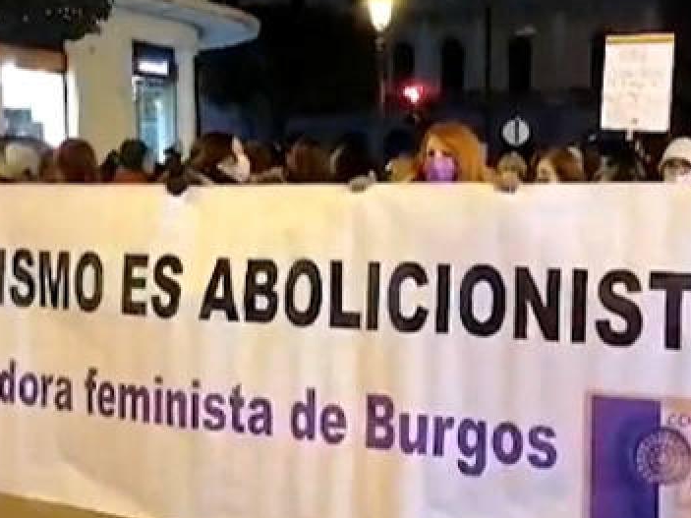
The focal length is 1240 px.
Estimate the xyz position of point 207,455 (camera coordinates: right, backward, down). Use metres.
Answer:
(-0.55, -4.97, 0.79)

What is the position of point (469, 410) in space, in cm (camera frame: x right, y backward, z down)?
(44, -444, 54)

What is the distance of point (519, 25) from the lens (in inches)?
2365

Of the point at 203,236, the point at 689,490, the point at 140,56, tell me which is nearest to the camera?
the point at 689,490

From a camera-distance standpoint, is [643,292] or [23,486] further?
[23,486]

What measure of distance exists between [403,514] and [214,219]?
140 cm

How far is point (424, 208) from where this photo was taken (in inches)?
179

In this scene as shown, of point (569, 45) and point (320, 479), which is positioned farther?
point (569, 45)

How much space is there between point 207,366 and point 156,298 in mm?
371

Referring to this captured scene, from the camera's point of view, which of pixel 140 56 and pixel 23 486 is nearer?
pixel 23 486

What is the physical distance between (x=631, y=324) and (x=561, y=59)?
55463 millimetres

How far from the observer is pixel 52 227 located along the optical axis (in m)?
5.36

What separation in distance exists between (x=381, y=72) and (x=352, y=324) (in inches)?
647

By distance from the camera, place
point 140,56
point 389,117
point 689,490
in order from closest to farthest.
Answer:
1. point 689,490
2. point 140,56
3. point 389,117

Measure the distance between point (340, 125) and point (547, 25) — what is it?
36.8ft

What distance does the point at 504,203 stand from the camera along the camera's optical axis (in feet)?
14.5

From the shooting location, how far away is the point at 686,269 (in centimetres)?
411

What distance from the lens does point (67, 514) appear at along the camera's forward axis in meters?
5.24

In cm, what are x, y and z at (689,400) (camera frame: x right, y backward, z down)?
(113, -408, 47)

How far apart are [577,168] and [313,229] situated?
213cm

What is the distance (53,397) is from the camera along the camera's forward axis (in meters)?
5.34

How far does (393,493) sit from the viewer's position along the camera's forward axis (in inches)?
179

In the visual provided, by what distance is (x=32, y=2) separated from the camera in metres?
10.6
